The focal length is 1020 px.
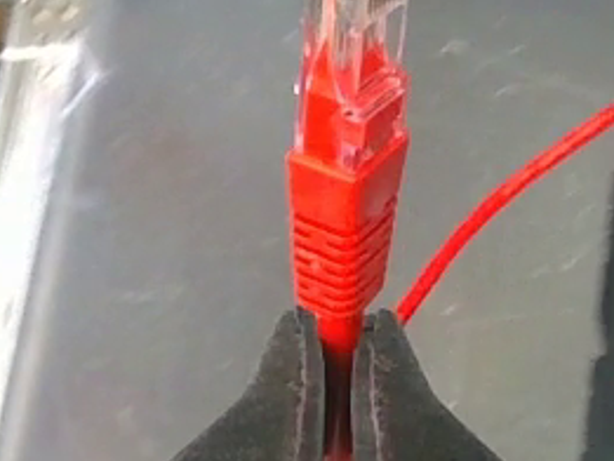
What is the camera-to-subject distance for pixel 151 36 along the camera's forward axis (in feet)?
2.09

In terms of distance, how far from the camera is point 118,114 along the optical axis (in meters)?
0.64

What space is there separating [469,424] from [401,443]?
0.36 meters

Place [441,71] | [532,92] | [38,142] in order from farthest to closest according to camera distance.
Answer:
1. [38,142]
2. [441,71]
3. [532,92]

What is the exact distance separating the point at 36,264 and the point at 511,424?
0.35 m

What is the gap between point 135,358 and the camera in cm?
58.8

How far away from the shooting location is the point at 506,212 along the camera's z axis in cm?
45.5

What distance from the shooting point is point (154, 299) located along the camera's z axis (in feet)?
1.93

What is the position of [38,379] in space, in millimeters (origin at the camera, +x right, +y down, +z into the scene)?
(-164, 91, 638)

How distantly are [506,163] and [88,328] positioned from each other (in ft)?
0.94

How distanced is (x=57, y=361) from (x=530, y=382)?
317mm

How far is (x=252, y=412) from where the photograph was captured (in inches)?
3.98

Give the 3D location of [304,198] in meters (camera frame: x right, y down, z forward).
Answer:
(0.000, -0.004, 0.115)

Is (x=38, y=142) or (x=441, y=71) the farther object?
(x=38, y=142)

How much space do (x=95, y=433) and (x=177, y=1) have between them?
0.26 m

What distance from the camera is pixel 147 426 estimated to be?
57.1cm

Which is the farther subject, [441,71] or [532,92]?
[441,71]

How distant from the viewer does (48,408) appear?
2.055 ft

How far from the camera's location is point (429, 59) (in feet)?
1.64

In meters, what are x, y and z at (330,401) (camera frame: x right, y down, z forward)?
(0.003, 0.020, 0.120)

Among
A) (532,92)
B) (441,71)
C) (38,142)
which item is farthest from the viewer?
(38,142)

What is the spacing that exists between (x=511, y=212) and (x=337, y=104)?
357 millimetres
